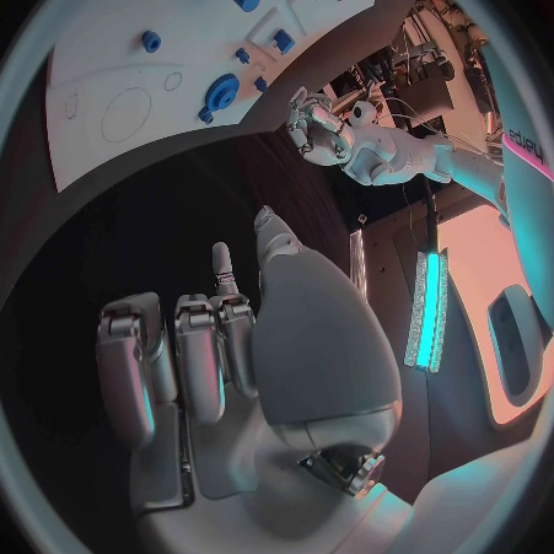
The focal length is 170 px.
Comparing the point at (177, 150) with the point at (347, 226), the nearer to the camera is the point at (177, 150).
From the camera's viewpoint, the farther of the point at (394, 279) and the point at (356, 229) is the point at (356, 229).
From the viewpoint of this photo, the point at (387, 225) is 2.26 meters away.
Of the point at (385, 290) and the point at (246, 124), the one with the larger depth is the point at (385, 290).
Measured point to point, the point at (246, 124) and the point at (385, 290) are 1.87 meters apart.
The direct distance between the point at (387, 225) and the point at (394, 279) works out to 1.01 meters.
